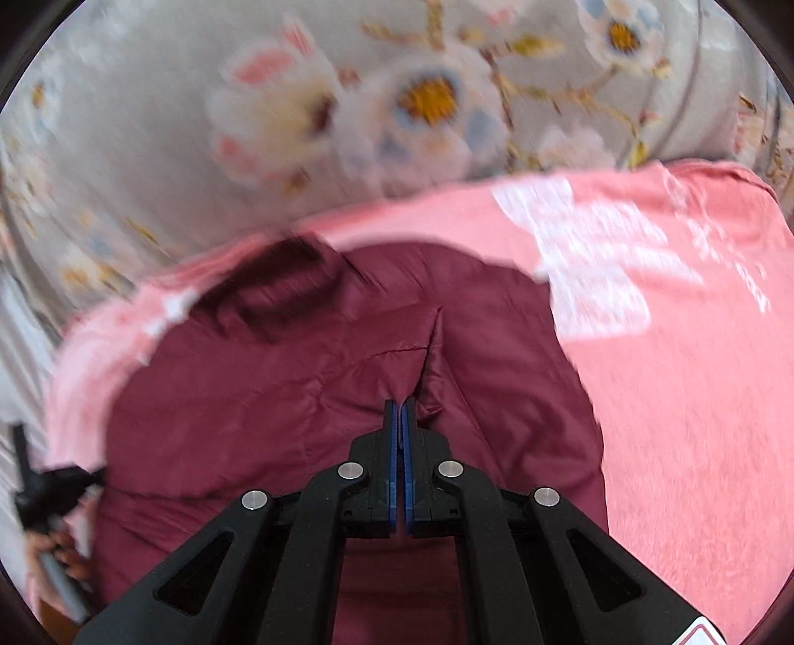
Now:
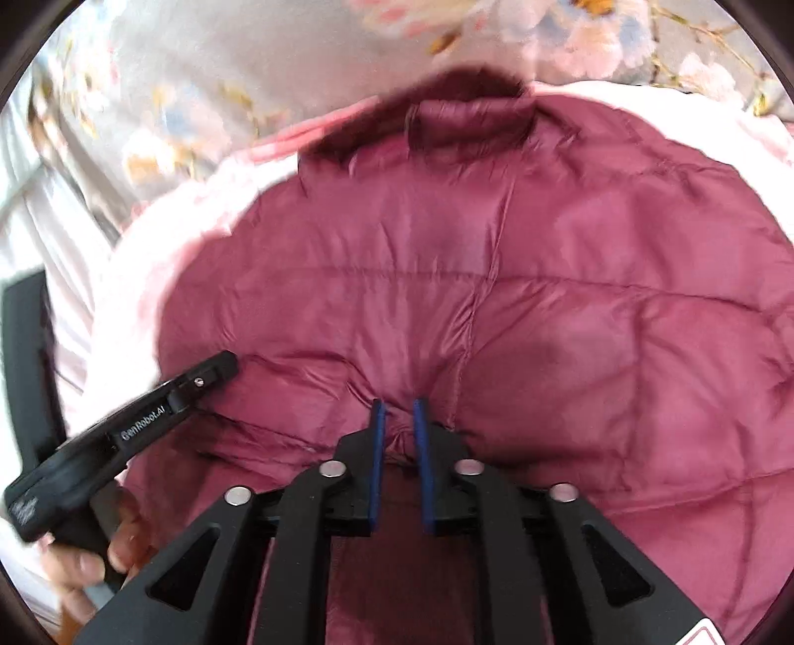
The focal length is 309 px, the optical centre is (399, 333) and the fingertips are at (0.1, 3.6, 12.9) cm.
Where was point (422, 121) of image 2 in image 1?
[246, 304]
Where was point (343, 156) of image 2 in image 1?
[213, 310]
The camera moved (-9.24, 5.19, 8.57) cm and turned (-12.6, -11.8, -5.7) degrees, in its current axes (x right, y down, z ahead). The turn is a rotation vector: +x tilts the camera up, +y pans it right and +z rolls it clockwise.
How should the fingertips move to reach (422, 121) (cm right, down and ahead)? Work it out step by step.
In image 1: (246, 304)
Lens distortion: too large to triangulate
Depth by eye ≈ 17.2 cm
Right of the camera ≈ 1.6 cm
Down from the camera ≈ -14.3 cm
Offset = (right, down, depth) - fingertips = (1.6, -14.3, 17.2) - (0.1, 3.6, 12.9) = (1.5, -17.9, 4.3) cm
If I closed now, would that point be between the fingertips? no
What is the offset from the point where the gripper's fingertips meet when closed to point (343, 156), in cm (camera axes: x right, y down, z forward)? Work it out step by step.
In image 1: (213, 310)
Lens distortion: too large to triangulate
Depth by eye ≈ 25.6 cm
Right of the camera ≈ -5.3 cm
Down from the camera ≈ -16.9 cm
Offset = (right, down, depth) - fingertips = (-5.3, -16.9, 25.6) - (0.1, 3.6, 12.9) = (-5.4, -20.5, 12.7) cm
If I closed now, would that point be between the fingertips? no
